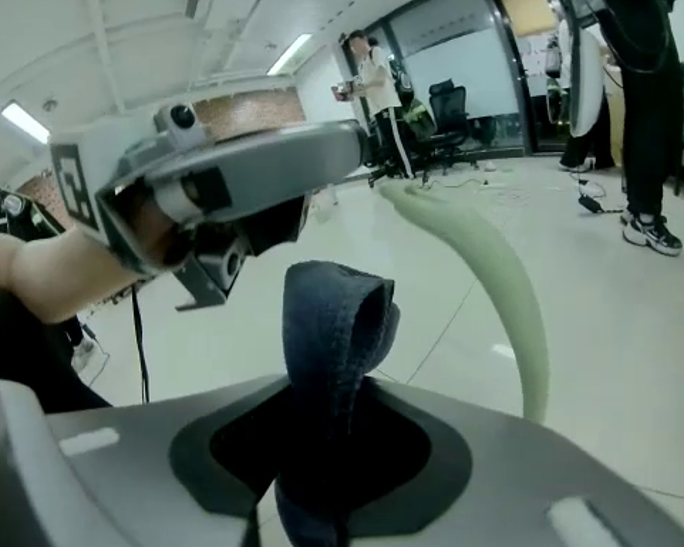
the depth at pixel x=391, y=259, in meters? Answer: approx. 0.867 m
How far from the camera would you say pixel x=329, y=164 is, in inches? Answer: approx. 3.4 in
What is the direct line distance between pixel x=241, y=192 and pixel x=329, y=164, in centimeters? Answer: approx. 4.2 cm
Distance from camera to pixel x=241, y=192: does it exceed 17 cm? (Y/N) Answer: N
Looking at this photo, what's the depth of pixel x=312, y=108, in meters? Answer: approx. 3.873 m
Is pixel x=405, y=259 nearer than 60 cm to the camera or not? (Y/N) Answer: N
